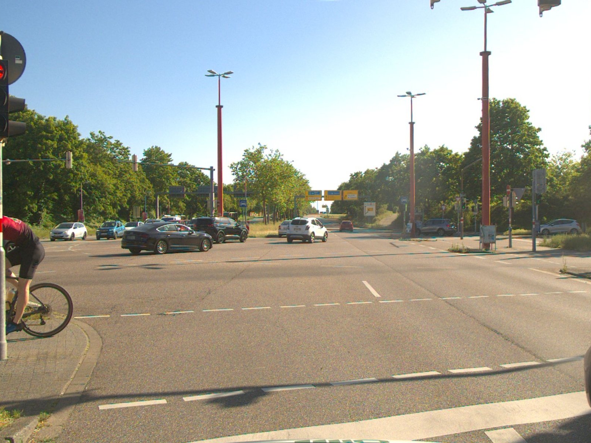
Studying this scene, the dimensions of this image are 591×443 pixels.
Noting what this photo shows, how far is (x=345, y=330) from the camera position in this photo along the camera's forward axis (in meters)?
8.54

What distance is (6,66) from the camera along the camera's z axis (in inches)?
255

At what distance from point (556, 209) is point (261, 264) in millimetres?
55478

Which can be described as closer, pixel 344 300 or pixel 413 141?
pixel 344 300

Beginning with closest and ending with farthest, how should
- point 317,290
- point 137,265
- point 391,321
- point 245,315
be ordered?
point 391,321, point 245,315, point 317,290, point 137,265

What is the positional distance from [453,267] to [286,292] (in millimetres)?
8572

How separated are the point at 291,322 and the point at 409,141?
4766 cm

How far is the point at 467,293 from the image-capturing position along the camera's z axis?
1285 centimetres

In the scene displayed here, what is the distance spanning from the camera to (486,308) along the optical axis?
10.7 meters

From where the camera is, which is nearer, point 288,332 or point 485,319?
point 288,332

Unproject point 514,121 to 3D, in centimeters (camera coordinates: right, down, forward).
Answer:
(2390, -1040, 6443)

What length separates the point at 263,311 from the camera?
34.4 ft

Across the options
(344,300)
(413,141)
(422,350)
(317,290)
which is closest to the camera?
(422,350)

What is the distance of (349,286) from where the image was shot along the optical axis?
45.9ft

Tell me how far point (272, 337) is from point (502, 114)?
6418cm

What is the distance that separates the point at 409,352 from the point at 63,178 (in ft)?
236

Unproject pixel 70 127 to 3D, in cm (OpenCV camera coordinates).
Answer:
(-2457, -981, 6573)

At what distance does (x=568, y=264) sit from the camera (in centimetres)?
2086

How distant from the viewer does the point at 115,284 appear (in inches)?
568

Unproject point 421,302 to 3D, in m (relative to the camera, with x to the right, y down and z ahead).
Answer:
(2.49, 1.52, 11.72)

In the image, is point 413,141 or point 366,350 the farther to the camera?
point 413,141

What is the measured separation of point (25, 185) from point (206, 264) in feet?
161

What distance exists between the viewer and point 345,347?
7.48 meters
